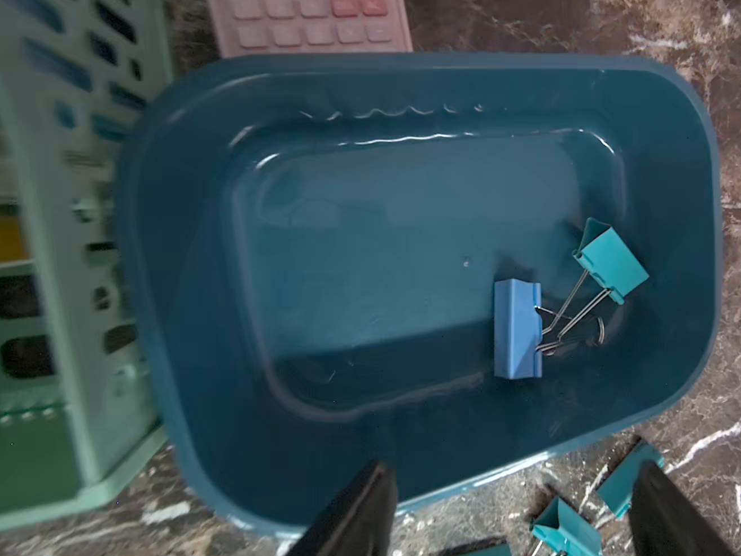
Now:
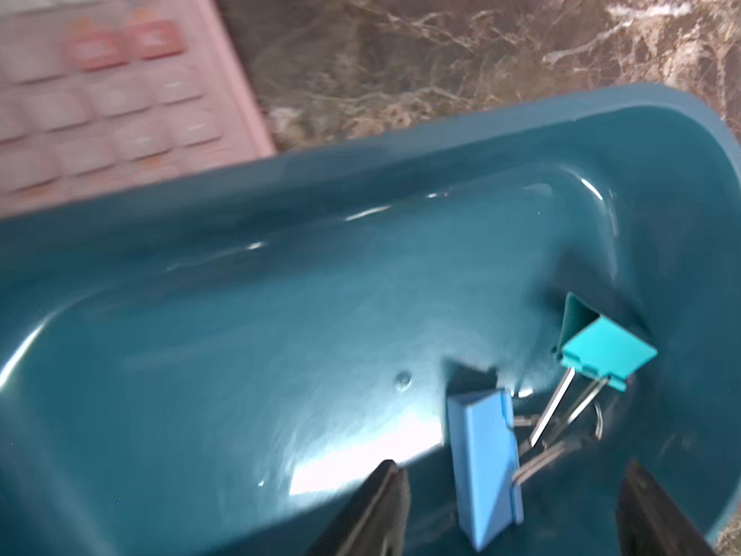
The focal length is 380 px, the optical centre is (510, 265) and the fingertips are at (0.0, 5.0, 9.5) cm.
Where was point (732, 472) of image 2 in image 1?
[684, 376]
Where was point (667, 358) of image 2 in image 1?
[656, 290]
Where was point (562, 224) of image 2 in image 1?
[588, 174]
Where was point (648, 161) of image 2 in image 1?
[649, 124]
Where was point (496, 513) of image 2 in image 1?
[523, 364]
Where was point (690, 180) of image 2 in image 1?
[674, 140]
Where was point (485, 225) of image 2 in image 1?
[536, 162]
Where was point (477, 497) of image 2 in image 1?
[511, 348]
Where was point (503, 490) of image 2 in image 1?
[529, 351]
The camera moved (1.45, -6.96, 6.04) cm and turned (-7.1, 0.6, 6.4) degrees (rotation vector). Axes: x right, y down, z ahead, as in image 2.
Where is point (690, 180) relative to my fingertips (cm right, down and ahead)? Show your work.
Same point in image 1: (674, 140)
Lens distortion: small
With the camera's turn undone = (674, 140) rotated by (7.1, -0.6, -6.4) degrees = (660, 67)
Shift in y = 67 - 180 = -113 px
Pixels from centre = 67 - 265 = -198 px
Depth = (focal length * move down - pixels from centre * move ahead) / shift = (380 * (-6.96) - (-198) * 6.04) / (-113) = (-2644.8 - (-1195.92)) / (-113) = -1448.88 / (-113) = 12.8 cm
Right of the camera ≈ 6.0 cm
Down from the camera ≈ -2.6 cm
Offset = (right, down, depth) - fingertips = (6.0, -2.6, 12.8) - (0.0, 5.0, 9.5) = (6.0, -7.6, 3.3) cm
Would closing now pinch that exact spot? no
